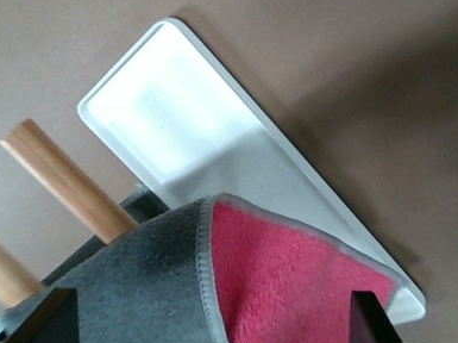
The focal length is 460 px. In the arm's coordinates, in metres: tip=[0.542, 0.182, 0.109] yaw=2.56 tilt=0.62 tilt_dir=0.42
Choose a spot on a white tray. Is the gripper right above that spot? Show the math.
White tray: at (171, 112)
Spot straight below the gripper: (298, 129)
Gap right in the picture ≈ -0.075 m
Gap up in the picture ≈ -0.003 m
Picture right, in the arm's axes = (cos(yaw), sin(yaw)) = (cos(2.56), sin(2.56)) = (-0.836, 0.549)
Picture up, in the arm's axes = (-sin(yaw), cos(yaw)) = (-0.549, -0.836)
Move = gap right · picture right + gap up · picture up = -0.075 · (-0.836, 0.549) + (-0.003) · (-0.549, -0.836) = (0.064, -0.039) m
Target = tip + move = (0.542, 0.182) + (0.064, -0.039) = (0.606, 0.143) m
Distance to move = √(0.064² + (-0.039)²) = 0.075 m
Lined up (within 0.02 m)? 0.075 ≥ 0.02, so no
